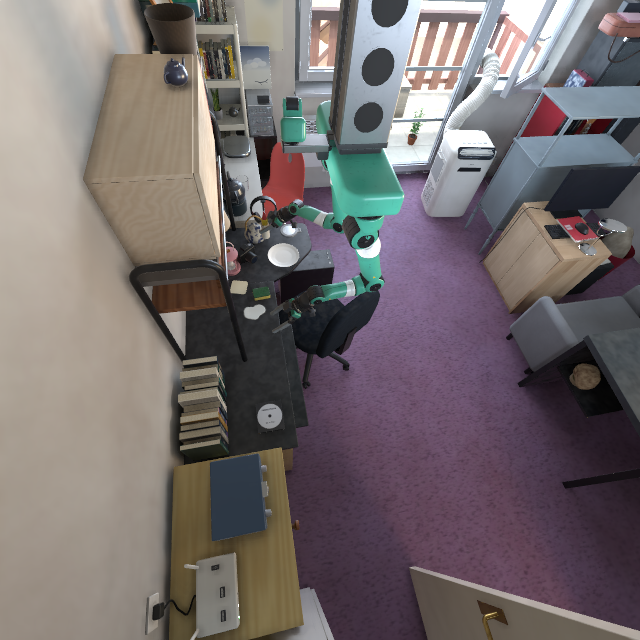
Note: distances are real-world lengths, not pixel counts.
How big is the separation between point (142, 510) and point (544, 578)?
7.569 feet

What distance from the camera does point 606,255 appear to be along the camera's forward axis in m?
2.467

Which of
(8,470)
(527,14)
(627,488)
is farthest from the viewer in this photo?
(527,14)

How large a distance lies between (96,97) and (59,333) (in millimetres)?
819

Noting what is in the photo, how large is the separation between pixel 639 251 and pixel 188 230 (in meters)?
4.345

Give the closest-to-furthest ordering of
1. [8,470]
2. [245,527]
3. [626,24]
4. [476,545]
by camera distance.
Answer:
[8,470], [245,527], [476,545], [626,24]

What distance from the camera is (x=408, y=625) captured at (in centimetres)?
186.1

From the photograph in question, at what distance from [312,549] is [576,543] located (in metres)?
1.640

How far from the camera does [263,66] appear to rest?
8.654ft

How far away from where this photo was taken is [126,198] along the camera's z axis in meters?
0.983

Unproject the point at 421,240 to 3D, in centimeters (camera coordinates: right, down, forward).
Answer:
(101.3, -79.3, 341.6)

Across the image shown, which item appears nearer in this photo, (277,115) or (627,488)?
(627,488)

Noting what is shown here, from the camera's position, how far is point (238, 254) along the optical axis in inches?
81.64

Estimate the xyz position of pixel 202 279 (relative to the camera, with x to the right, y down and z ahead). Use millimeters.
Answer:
(-420, -145, 1224)

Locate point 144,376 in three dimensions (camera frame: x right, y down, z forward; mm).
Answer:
(-608, 196, 1186)

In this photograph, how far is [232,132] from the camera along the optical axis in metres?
2.813

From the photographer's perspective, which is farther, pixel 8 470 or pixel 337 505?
pixel 337 505

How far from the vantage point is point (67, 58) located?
91.7 centimetres

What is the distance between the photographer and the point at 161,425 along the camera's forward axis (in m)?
1.297

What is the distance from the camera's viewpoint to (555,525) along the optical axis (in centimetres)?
216.8

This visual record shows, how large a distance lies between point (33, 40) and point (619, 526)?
3.519 m

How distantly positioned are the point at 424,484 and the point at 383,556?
0.496 meters

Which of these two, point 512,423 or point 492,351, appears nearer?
point 512,423
